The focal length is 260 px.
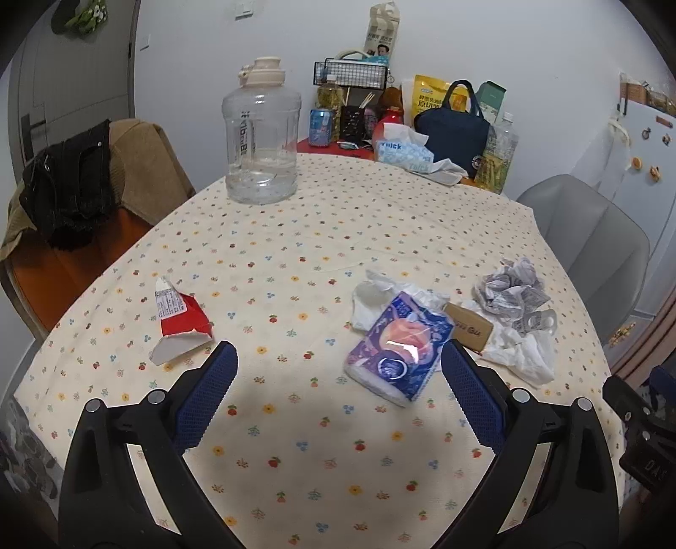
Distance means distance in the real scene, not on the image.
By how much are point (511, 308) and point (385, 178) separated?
39.8 cm

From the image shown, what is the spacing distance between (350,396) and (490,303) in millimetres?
170

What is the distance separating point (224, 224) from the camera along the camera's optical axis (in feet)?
1.07

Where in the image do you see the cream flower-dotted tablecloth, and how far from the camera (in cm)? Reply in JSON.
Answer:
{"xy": [296, 254], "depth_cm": 29.1}

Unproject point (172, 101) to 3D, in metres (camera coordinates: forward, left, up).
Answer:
(0.961, 0.887, 0.907)

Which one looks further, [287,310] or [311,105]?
[311,105]

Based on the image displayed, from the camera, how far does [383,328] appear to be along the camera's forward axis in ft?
0.60

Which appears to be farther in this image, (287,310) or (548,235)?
(548,235)

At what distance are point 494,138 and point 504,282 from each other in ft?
1.69

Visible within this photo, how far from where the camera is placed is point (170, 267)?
0.820 feet

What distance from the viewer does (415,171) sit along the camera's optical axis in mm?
583

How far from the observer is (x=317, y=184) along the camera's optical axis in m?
0.46

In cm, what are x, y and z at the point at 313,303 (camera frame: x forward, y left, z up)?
(23.7, 2.2, -3.0)

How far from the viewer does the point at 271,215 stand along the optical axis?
35.4 centimetres

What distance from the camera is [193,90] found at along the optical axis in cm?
91.7

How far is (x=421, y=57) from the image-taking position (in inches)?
27.79

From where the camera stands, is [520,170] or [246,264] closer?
[246,264]

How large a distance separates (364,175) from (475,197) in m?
0.26
